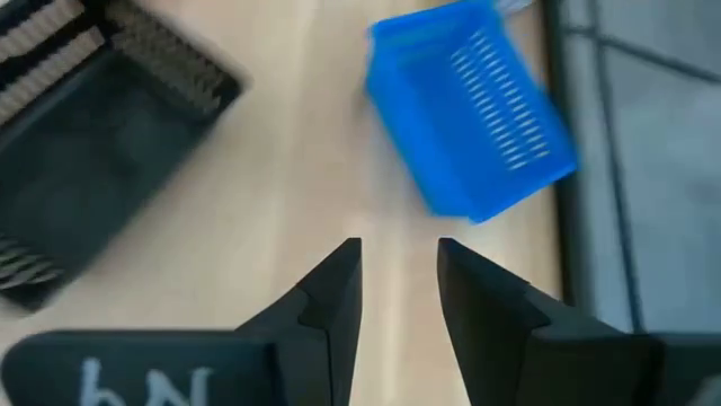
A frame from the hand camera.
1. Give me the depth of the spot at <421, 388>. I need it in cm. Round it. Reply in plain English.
The spot at <421, 388> has a depth from the camera of 25 cm.
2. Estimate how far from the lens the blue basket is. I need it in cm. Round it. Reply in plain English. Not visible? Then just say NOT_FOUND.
The distance between the camera and the blue basket comes out to 32 cm.
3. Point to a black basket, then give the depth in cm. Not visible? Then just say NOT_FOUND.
<91, 147>, 22 cm
